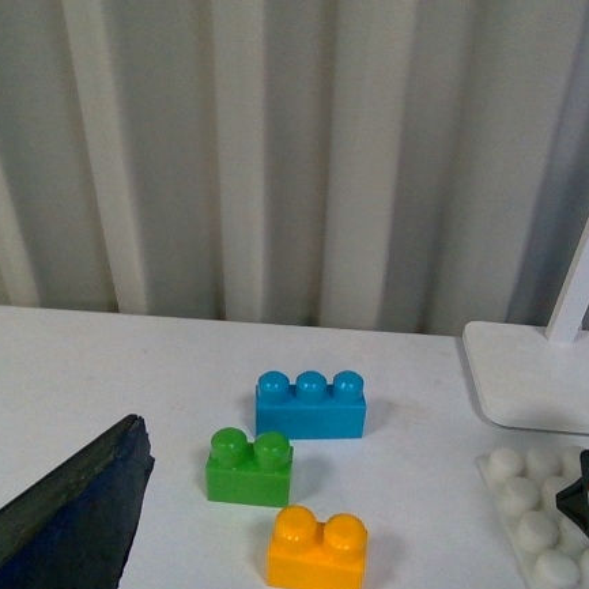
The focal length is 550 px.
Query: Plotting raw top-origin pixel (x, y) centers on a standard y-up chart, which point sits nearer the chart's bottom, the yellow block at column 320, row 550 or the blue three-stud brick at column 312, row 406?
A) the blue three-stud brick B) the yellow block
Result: A) the blue three-stud brick
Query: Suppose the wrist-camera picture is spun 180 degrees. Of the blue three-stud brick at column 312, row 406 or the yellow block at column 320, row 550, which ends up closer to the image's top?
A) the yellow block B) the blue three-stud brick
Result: A) the yellow block
